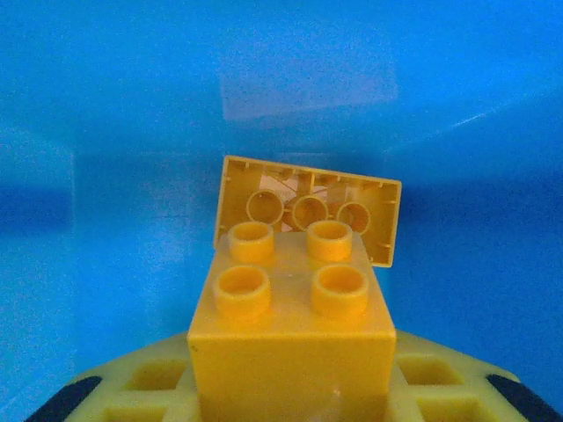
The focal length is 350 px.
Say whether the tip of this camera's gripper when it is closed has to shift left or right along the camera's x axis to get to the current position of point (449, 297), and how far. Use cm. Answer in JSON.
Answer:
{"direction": "right", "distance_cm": 5.1}

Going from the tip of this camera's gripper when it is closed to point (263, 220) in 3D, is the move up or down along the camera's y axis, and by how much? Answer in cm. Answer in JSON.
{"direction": "up", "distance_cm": 3.2}

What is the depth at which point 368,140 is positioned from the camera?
12.0 cm

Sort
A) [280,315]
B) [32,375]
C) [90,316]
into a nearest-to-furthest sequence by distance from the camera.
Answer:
1. [280,315]
2. [32,375]
3. [90,316]

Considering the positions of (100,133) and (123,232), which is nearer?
(100,133)

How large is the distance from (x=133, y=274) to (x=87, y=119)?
0.06 metres

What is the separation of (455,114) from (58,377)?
0.15m

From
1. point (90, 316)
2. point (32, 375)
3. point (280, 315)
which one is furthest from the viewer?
point (90, 316)

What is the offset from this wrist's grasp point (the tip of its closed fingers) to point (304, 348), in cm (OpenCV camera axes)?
(0.1, -1.5, -4.2)

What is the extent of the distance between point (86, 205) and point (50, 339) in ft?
0.16

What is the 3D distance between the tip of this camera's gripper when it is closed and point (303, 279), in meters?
0.04

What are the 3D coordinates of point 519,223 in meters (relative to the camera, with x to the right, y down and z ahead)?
(0.057, 0.003, 0.084)

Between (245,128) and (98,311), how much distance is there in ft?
0.29

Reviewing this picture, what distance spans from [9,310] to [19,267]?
12 mm

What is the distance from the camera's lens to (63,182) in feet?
0.40

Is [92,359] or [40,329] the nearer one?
[40,329]

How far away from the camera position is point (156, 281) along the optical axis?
134 mm

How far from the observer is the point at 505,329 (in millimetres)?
88

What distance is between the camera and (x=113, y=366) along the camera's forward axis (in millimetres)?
67

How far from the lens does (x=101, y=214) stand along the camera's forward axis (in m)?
0.13

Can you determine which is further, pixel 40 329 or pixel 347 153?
pixel 347 153

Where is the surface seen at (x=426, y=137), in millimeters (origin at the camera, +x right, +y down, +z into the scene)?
(47, -25, 115)

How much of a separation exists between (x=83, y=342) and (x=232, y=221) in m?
0.07

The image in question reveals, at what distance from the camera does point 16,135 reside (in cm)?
9.6

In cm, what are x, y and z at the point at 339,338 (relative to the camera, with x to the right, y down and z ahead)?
(0.8, 1.9, 5.1)

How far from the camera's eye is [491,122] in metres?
0.09

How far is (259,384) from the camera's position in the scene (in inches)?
2.07
